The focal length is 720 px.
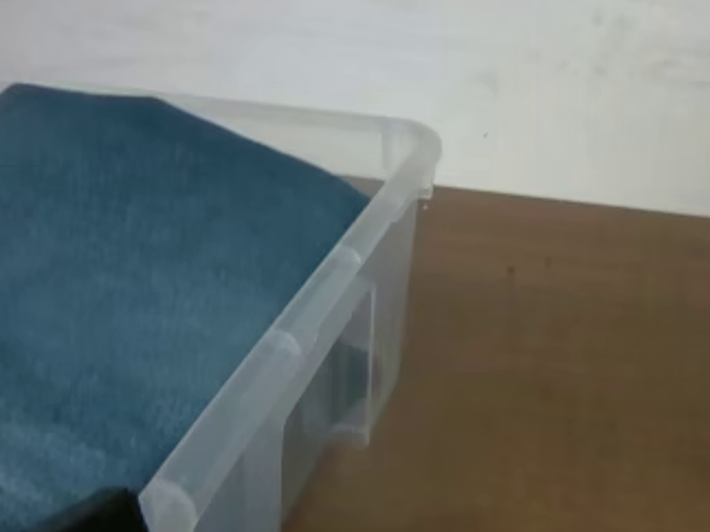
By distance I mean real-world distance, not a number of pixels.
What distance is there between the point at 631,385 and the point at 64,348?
0.284 m

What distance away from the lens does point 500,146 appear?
60.4 centimetres

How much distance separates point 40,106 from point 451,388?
0.241 metres

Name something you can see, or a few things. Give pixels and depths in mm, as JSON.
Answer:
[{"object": "dark jeans", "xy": [31, 289], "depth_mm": 285}]

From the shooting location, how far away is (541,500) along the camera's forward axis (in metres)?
0.317

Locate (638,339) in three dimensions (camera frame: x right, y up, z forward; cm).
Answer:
(17.7, -4.6, 42.3)

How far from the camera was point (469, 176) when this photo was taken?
24.65 inches

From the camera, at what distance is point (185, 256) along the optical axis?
0.307 metres

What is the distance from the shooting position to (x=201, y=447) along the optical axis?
0.164 m

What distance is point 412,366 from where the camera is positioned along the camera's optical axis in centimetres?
40.9

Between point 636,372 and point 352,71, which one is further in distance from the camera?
point 352,71

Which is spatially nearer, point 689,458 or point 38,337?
point 38,337

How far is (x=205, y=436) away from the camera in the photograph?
0.166 m

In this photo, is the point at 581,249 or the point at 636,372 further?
the point at 581,249

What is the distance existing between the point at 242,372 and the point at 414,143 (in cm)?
19.2

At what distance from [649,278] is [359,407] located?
25.5 centimetres

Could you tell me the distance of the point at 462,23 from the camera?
56.7 cm

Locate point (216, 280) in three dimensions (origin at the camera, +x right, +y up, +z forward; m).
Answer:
(-0.054, -0.006, 0.301)
